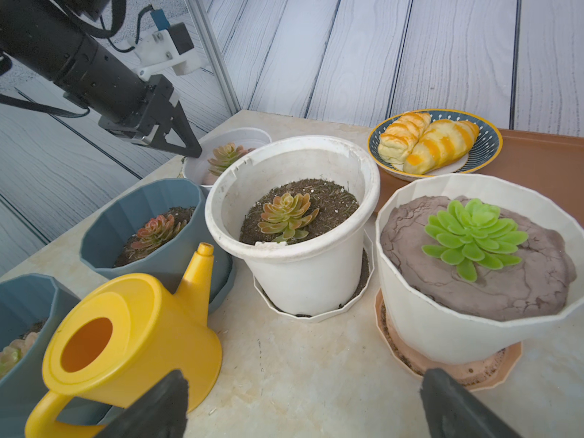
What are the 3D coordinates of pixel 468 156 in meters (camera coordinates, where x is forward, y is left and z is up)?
(0.377, -0.280, 0.092)

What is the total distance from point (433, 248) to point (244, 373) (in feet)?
0.747

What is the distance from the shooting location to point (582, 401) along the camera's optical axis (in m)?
0.180

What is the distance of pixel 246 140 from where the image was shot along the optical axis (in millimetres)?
401

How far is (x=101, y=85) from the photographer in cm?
26.9

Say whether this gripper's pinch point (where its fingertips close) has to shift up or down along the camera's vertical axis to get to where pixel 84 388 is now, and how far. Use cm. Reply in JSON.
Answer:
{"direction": "down", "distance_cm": 5.4}

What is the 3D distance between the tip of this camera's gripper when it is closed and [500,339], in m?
0.128

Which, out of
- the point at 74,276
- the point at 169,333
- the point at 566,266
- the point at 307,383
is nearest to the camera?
the point at 566,266

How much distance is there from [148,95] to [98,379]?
26.4cm

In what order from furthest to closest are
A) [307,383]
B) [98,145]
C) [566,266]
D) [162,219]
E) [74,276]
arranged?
[98,145] → [74,276] → [162,219] → [307,383] → [566,266]

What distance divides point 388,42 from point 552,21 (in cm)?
22.9

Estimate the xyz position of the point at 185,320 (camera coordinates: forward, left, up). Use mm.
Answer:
(234, 99, -90)

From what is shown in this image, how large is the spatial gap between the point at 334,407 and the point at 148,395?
0.205 meters

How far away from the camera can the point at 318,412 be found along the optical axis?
22.3 cm

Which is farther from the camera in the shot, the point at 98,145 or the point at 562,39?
the point at 98,145

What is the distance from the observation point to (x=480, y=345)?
15.0 centimetres

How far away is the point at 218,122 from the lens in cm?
80.0

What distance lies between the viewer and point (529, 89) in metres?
0.364

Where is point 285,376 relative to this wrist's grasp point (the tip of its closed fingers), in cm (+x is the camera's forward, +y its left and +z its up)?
(16.0, 1.3, -9.9)

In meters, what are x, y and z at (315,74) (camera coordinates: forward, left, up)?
(0.600, -0.057, 0.318)

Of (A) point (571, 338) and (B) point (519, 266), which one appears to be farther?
(A) point (571, 338)

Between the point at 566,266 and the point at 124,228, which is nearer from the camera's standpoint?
the point at 566,266

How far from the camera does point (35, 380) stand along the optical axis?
0.198m

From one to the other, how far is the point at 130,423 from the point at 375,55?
0.588 metres

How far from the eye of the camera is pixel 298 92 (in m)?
0.658

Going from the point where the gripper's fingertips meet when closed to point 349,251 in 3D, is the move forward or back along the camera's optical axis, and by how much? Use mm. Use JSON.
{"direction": "forward", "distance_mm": 113}

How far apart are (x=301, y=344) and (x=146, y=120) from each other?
29.3 centimetres
